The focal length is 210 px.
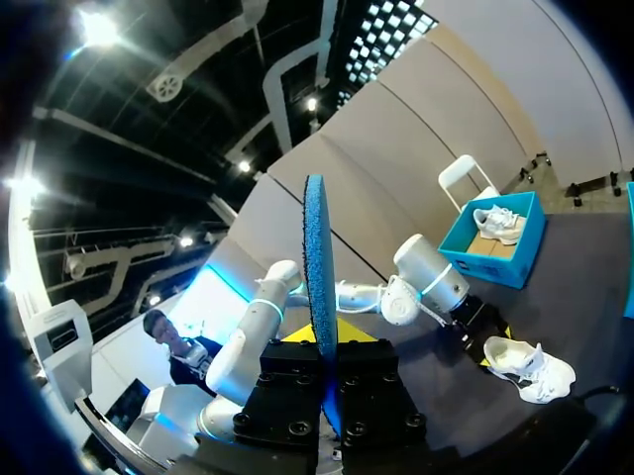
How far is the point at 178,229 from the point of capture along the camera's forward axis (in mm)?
5122

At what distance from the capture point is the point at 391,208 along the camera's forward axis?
191.5 centimetres

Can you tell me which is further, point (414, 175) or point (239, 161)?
point (239, 161)

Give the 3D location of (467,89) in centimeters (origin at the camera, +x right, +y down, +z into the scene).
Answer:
(137.0, -154.7, 131.6)

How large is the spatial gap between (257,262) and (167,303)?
1637mm

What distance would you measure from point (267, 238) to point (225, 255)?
20.33 inches

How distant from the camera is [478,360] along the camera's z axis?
0.34 metres

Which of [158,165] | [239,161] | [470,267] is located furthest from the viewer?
[239,161]

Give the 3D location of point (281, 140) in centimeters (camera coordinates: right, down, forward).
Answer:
(-142.0, -301.6, 544.2)

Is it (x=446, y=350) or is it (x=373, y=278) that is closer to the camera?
(x=446, y=350)

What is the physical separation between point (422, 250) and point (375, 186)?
157.3 centimetres

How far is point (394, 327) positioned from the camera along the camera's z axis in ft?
2.83

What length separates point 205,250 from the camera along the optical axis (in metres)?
5.90

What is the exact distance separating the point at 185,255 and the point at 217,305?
205.54 inches

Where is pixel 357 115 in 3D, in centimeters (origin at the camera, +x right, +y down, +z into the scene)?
(25.2, -122.0, 170.7)

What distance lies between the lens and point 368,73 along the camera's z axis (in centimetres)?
379.0

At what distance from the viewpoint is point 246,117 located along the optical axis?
13.828ft

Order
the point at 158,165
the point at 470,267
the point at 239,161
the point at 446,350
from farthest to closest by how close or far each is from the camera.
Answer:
1. the point at 239,161
2. the point at 158,165
3. the point at 470,267
4. the point at 446,350

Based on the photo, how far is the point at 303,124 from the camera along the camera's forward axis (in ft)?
17.37

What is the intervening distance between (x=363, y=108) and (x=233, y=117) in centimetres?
387.1

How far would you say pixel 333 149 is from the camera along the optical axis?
1814 millimetres

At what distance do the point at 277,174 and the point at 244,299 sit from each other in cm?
121.2
